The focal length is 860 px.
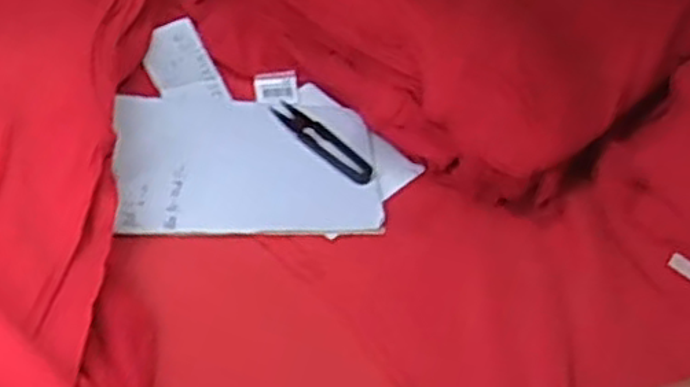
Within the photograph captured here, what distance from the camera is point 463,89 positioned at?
609 mm

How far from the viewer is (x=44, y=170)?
1.703 ft

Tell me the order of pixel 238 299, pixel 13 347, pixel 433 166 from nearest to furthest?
pixel 13 347 → pixel 238 299 → pixel 433 166

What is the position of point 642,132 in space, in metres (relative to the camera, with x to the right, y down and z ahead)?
(0.225, -0.047, 0.653)

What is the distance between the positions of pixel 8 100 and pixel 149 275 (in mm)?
143

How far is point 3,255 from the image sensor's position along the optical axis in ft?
1.554

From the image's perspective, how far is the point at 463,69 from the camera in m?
0.621

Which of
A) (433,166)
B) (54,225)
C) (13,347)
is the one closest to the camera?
(13,347)

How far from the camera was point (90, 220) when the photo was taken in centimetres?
52.1

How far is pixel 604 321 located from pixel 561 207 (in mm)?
89

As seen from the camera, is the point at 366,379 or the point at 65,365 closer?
the point at 65,365

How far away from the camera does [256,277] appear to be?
0.575m

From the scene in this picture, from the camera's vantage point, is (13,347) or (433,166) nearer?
(13,347)

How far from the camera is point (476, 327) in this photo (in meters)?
0.586

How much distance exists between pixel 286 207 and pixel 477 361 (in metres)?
0.165

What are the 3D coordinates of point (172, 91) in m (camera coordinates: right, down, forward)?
(-0.136, -0.081, 0.668)

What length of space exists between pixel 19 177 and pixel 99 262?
0.070 meters

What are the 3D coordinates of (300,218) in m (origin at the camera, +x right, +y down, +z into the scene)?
(-0.031, 0.018, 0.599)

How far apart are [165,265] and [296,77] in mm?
203

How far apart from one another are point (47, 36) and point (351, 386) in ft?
1.030

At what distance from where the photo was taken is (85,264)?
1.653 ft

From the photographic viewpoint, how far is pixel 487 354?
1.906ft

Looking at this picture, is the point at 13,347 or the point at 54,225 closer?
the point at 13,347
